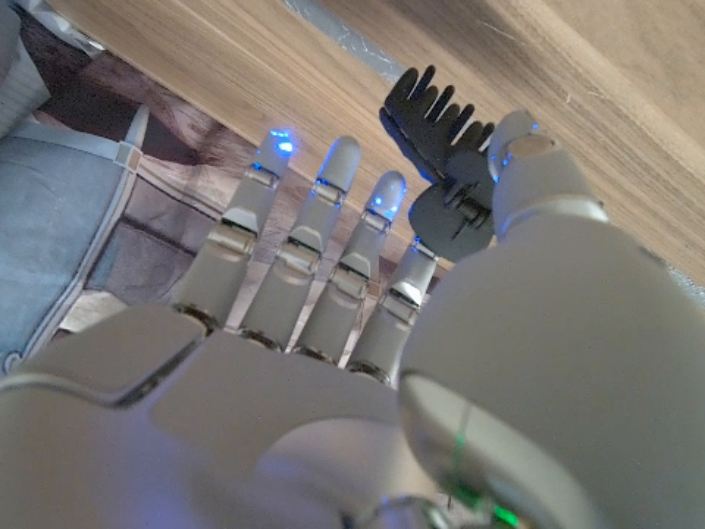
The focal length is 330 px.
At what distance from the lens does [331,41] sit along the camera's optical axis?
252mm

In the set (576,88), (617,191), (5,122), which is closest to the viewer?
(576,88)

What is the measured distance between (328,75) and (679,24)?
0.21m

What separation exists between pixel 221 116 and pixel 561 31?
39.6 centimetres

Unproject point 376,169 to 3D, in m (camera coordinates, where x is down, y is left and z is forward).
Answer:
(-0.099, -0.027, 0.376)

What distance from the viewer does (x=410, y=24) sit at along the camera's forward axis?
8.35 inches

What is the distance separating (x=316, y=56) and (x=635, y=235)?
297 millimetres

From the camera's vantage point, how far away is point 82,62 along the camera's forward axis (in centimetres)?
41.2

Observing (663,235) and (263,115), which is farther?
(263,115)

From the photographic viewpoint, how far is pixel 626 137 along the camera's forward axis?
0.699 feet

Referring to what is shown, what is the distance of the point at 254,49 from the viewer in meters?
0.30

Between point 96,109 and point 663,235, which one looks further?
point 96,109

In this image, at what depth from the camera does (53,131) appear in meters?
0.37

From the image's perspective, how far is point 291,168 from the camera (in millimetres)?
476

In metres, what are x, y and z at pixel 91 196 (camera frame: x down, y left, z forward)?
(-0.077, 0.321, 0.388)

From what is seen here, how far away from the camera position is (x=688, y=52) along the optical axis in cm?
16.5

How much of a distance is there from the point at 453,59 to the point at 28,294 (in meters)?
0.49

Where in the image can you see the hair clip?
(439, 155)
